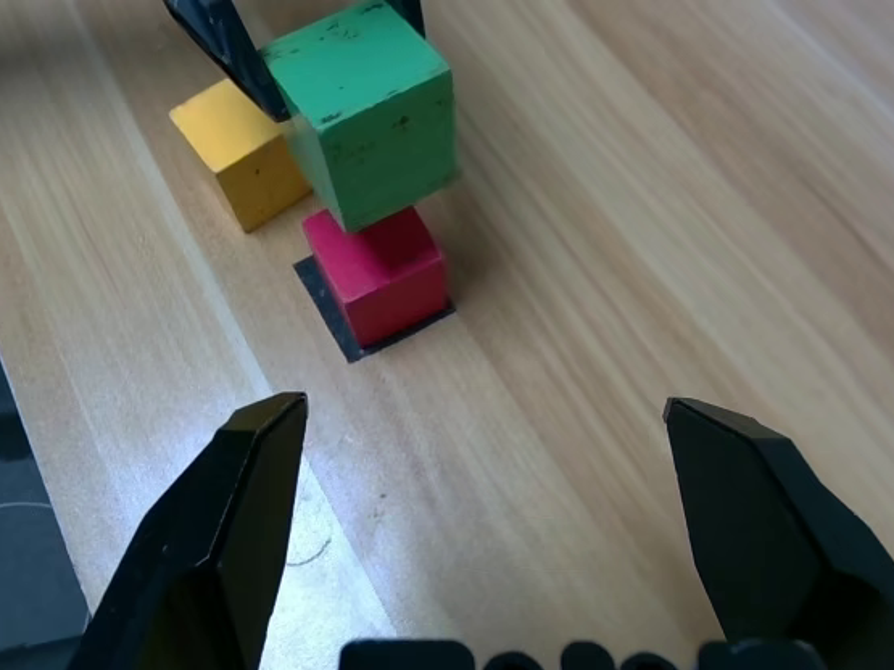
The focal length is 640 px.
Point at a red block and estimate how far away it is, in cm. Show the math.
Pixel: (382, 269)
Endpoints: (328, 287), (430, 238)
Span in the image = √((430 - 328)² + (287 - 238)²) = 113 px
Real span ≈ 4.0 cm
Distance from the camera = focal length × real span / span in the image = 640 × 4.0 / 113 = 22.7 cm
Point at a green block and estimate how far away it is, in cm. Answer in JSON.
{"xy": [364, 84], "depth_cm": 16.5}
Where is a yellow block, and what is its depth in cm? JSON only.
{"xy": [235, 137], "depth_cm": 24.8}
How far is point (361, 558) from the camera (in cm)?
22.5
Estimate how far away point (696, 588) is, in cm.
21.7
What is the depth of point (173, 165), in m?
0.294
